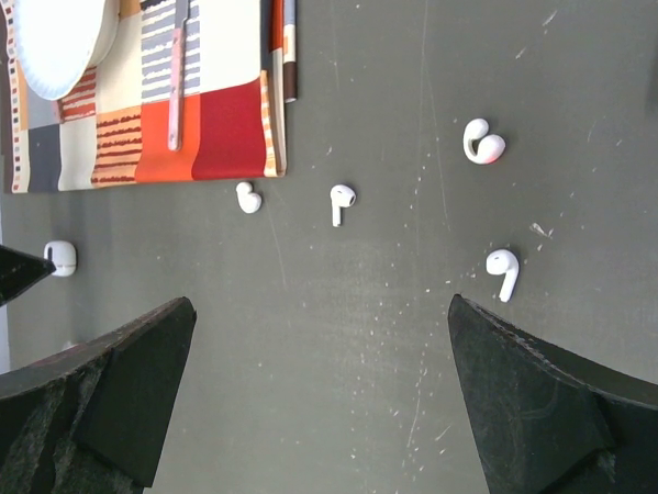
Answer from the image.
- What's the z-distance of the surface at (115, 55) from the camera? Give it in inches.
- 18.8 in
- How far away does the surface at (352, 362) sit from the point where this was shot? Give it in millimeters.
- 332 mm
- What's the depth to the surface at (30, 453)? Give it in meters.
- 0.067 m
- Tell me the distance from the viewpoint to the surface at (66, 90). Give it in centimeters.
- 46.8 cm
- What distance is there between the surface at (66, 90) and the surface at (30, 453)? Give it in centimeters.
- 50.9 cm
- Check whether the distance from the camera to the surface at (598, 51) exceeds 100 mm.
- yes
